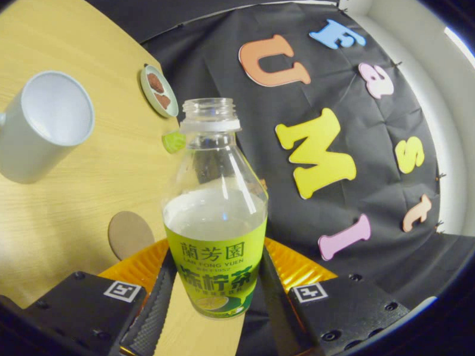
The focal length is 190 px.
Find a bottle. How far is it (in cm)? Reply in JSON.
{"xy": [215, 200], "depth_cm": 9.8}
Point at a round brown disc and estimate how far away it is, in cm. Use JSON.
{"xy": [131, 235], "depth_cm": 28.6}
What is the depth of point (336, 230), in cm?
68.8
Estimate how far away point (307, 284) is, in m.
0.074
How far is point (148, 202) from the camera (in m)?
0.383
